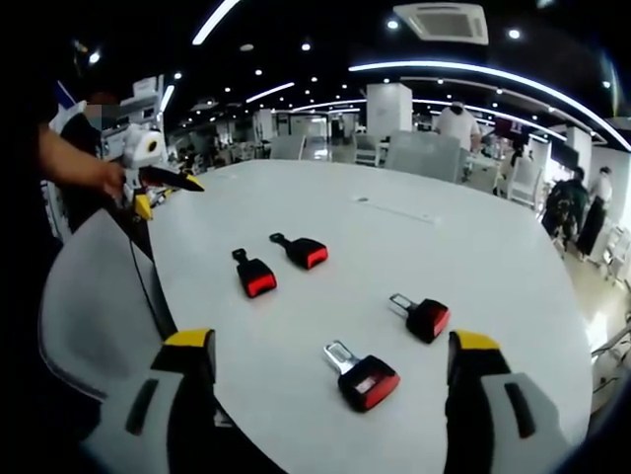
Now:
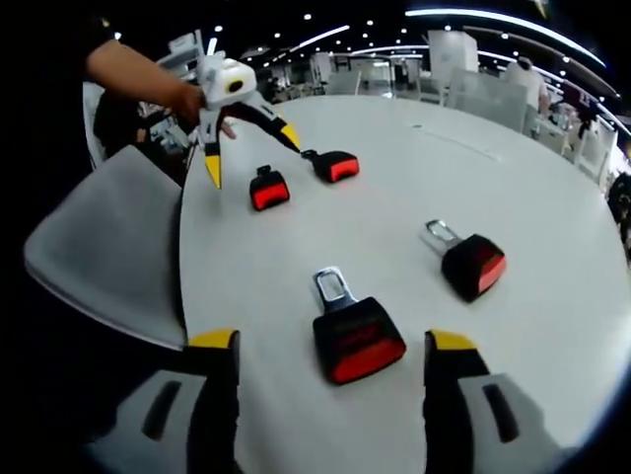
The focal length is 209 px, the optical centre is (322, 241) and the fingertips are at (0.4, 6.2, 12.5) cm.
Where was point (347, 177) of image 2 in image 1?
[319, 262]
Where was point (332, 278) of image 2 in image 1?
[338, 347]
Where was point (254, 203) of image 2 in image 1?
[248, 292]
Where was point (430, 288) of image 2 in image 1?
[401, 340]
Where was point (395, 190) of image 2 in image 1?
[359, 269]
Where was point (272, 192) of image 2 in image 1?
[262, 281]
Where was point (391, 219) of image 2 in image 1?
[362, 296]
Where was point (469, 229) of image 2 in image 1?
[420, 292]
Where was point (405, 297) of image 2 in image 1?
[386, 350]
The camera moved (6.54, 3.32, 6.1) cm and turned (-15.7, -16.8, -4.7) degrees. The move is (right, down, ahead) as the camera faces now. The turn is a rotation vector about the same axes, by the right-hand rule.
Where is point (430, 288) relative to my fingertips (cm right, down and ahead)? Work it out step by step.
In image 1: (401, 340)
Lens distortion: large, but it has little effect on this depth
Without the rotation = (401, 340) rotated by (15.7, 16.8, 4.7) degrees = (463, 295)
Disparity in x = 463 - 430 = 33 px
Pixels from centre = 463 - 322 = 141 px
Depth = (focal length · move right - pixels from centre · move ahead) / disparity = (209 · 6.54 - 141 · 6.1) / 33 = (1366.86 - 860.1) / 33 = 506.76 / 33 = 15.4 cm
Right of the camera ≈ 8.9 cm
Down from the camera ≈ 3.9 cm
From the fingertips = (right, down, depth) - fingertips = (8.9, 3.9, 15.4) - (0.4, 6.2, 12.5) = (8.5, -2.3, 2.9) cm
Would closing now pinch that exact spot? no
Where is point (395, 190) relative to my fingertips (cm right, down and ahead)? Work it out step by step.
In image 1: (359, 269)
Lens distortion: too large to triangulate
Estimated depth ≈ 26.0 cm
Right of the camera ≈ 9.7 cm
Down from the camera ≈ -6.9 cm
From the fingertips = (right, down, depth) - fingertips = (9.7, -6.9, 26.0) - (0.4, 6.2, 12.5) = (9.3, -13.1, 13.5) cm
Would closing now pinch that exact spot? no
